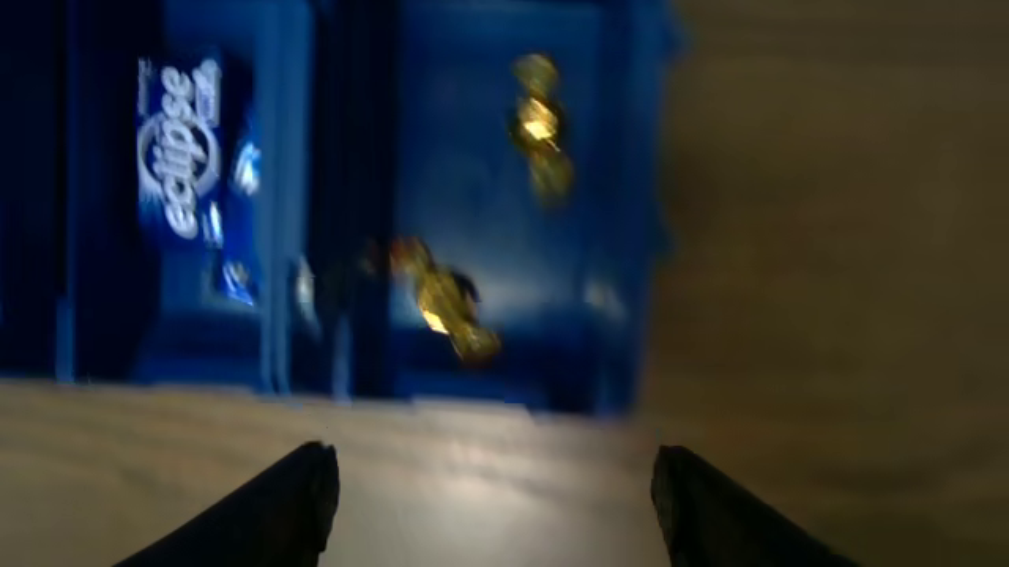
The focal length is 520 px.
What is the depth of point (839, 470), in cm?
21.7
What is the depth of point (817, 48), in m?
0.210
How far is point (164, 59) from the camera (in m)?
0.190
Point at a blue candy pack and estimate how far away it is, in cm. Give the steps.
Position in the image: (180, 128)
Edges: (178, 63), (178, 243)
Apparent size = 243 - 63 = 180 px
Actual size ≈ 6.7 cm
Depth = focal length × actual size / apparent size = 520 × 6.7 / 180 = 19.4 cm
